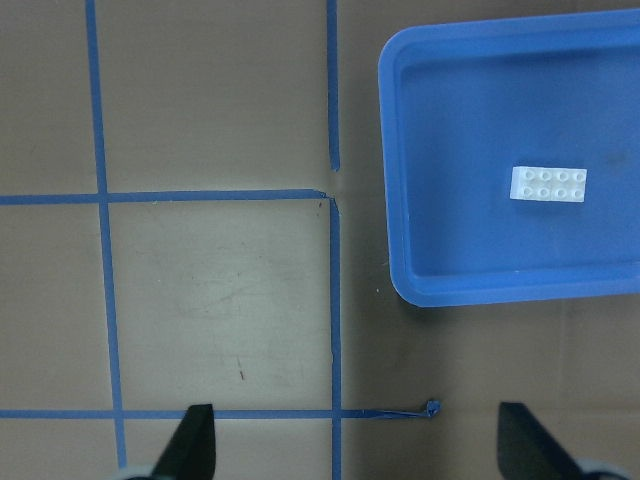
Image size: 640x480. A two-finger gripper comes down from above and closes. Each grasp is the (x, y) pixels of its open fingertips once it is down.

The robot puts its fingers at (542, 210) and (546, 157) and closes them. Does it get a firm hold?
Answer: Yes

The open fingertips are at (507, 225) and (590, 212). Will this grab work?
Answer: No

